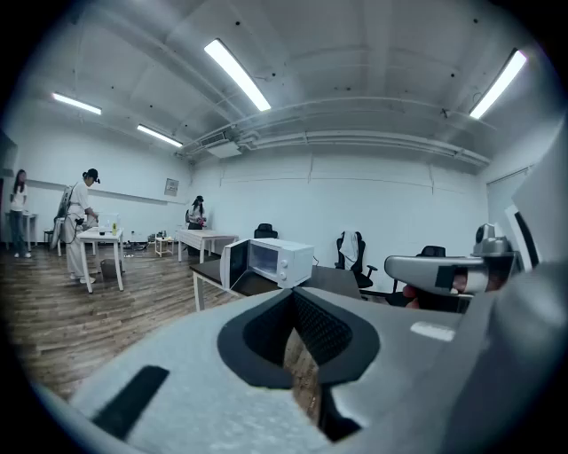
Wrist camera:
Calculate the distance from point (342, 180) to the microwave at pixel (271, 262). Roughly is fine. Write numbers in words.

two hundred nine centimetres

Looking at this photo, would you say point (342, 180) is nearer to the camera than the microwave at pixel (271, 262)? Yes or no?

no

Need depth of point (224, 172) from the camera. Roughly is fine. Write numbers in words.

three hundred fifty-two centimetres

